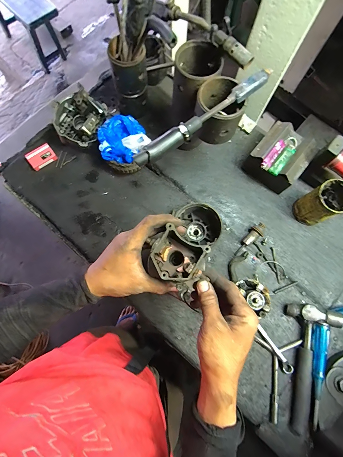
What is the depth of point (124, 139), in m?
0.552
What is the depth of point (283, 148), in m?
0.548
